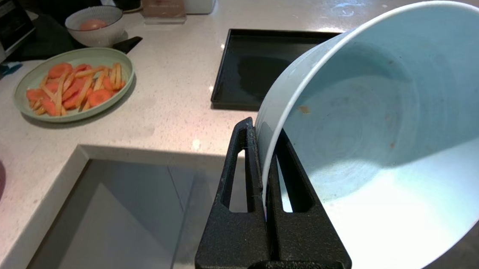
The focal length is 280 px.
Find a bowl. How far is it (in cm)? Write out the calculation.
Pixel: (102, 37)
Endpoints: (65, 26), (123, 26)
Apparent span = 123 - 65 = 58 px
Real span ≈ 11.2 cm
Depth = focal length × real span / apparent span = 280 × 11.2 / 58 = 54.1 cm
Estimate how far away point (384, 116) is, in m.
0.210
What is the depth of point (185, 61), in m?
0.558
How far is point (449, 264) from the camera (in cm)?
106.0
